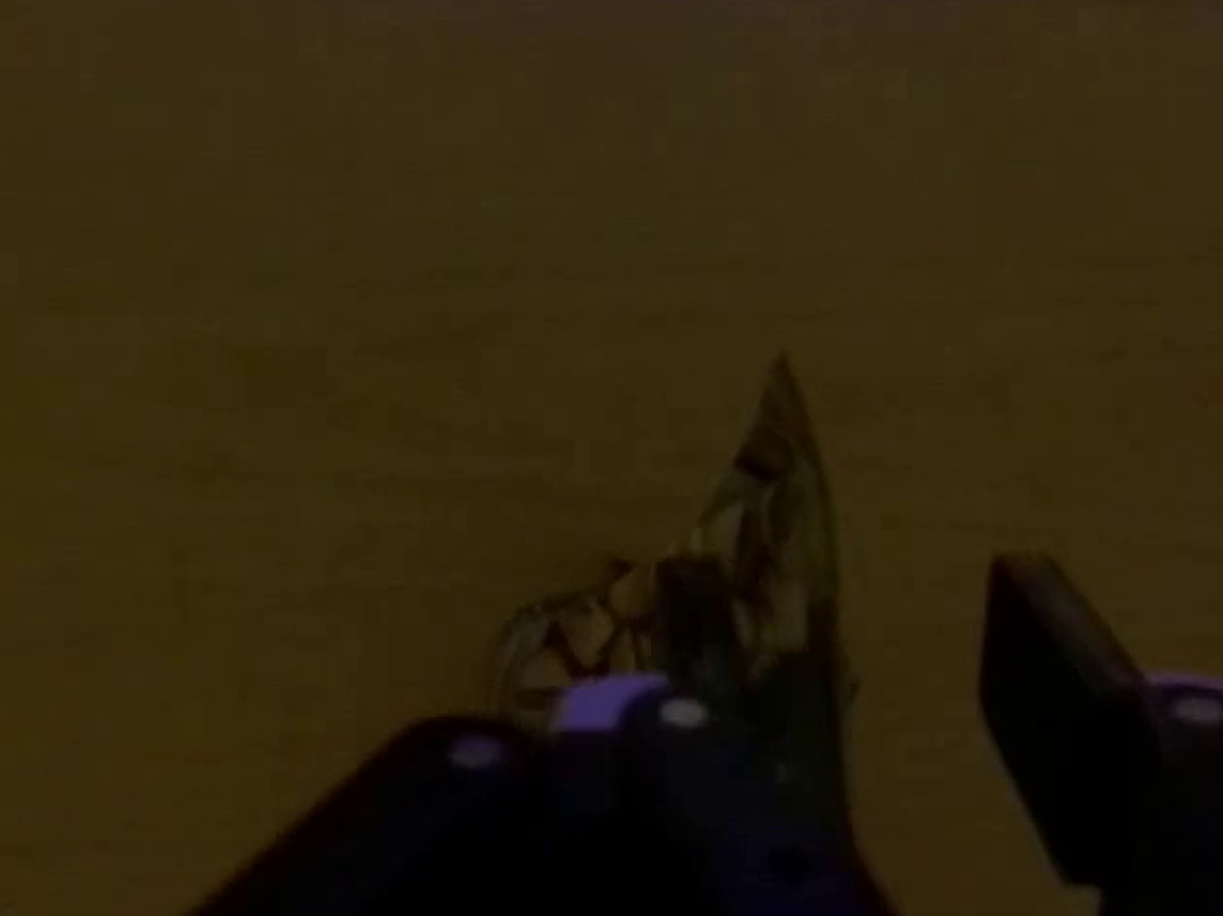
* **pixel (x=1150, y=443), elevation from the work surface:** 0 millimeters
